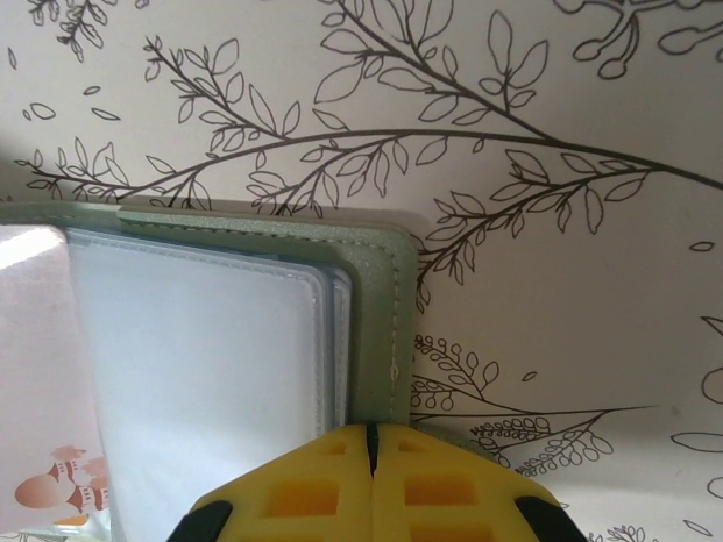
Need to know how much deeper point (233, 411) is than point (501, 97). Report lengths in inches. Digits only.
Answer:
1.1
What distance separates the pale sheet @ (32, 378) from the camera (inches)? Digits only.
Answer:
3.9
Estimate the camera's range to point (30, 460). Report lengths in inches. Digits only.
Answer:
4.2
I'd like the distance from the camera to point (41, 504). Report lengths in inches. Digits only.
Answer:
4.4
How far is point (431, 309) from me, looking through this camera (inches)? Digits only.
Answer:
3.2
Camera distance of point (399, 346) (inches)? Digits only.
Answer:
3.4
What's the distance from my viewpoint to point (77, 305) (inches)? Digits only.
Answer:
3.7
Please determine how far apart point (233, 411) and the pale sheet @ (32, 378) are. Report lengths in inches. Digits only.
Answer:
1.8
